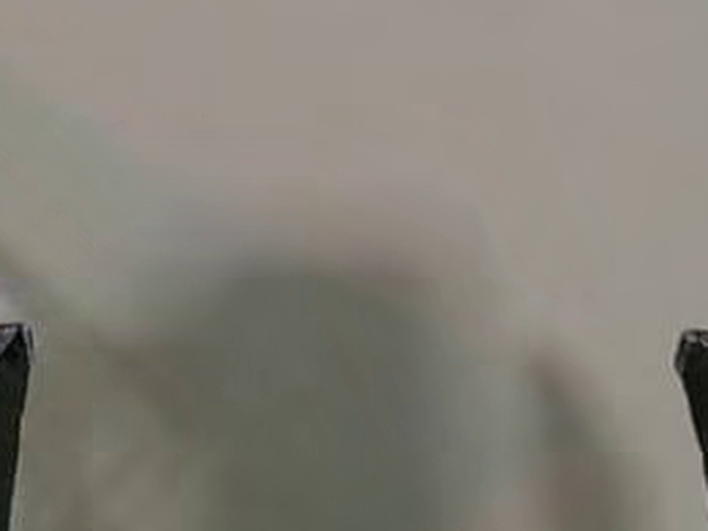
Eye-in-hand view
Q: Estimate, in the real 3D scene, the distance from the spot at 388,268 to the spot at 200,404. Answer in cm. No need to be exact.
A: 4
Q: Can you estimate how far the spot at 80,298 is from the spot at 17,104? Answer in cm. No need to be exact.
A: 4
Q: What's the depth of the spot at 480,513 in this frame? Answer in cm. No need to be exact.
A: 15
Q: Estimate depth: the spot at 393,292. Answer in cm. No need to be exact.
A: 17
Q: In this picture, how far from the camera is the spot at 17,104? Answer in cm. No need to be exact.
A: 19
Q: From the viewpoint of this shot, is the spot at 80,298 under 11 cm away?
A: No
